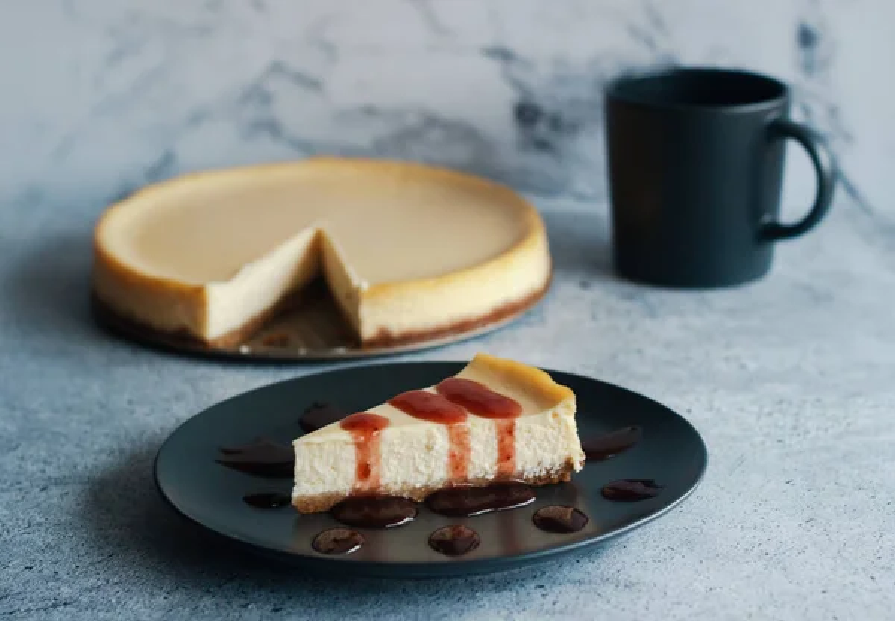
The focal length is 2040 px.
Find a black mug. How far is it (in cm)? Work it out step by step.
Position in the image: (701, 173)
Endpoints: (695, 284), (710, 69)
Size in the image = √((710 − 695)² + (284 − 69)²) = 216 px
Physical size ≈ 10.0 cm
Depth = focal length × physical size ÷ size in the image = 2040 × 10.0 ÷ 216 = 94.4 cm
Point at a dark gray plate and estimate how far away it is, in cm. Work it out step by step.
Position in the image: (410, 542)
Endpoints: (155, 475), (701, 475)
Size in the image = 701 − 155 = 546 px
Physical size ≈ 19.9 cm
Depth = focal length × physical size ÷ size in the image = 2040 × 19.9 ÷ 546 = 74.4 cm
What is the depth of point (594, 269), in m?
0.990
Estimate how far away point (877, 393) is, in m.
0.850
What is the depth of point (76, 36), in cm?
106.5
